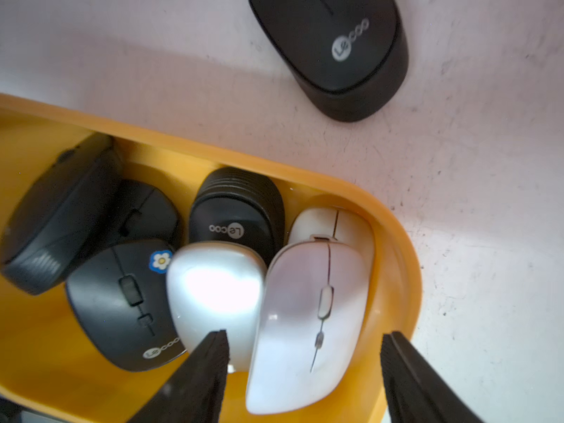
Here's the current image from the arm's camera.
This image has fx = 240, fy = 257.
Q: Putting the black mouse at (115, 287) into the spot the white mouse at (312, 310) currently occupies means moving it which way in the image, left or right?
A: Right.
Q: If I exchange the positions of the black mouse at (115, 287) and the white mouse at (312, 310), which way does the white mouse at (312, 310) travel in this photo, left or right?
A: Left.
